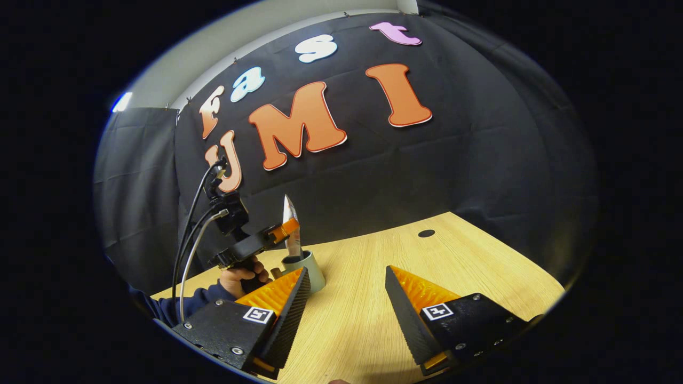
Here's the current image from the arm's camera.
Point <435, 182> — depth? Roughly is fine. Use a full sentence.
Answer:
Measured from the camera, point <435, 182> is 22 inches away.
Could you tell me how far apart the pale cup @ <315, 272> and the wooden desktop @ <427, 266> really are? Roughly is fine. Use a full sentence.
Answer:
As the crow flies, the pale cup @ <315, 272> to the wooden desktop @ <427, 266> is 10 inches.
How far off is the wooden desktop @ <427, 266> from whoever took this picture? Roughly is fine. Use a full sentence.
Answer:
The range from the camera to the wooden desktop @ <427, 266> is 13 inches.
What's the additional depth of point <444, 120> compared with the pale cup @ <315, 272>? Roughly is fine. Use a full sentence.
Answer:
How much farther point <444, 120> is than the pale cup @ <315, 272> from the camera: 5 inches.
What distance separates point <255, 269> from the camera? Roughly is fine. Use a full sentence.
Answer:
The camera sees point <255, 269> at a depth of 10 inches.
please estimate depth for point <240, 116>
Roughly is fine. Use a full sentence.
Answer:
The camera is separated from point <240, 116> by 25 inches.
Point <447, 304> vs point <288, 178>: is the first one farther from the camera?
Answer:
no
